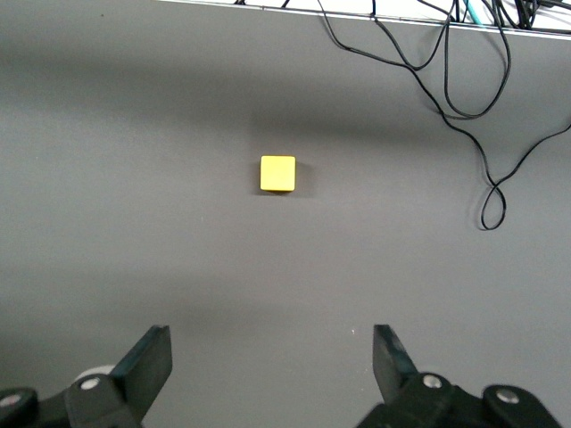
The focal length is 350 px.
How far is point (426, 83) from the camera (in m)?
0.550
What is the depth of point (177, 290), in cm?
56.5
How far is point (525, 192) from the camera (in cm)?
55.6
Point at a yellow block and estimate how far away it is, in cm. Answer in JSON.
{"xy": [277, 168], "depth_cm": 51.4}
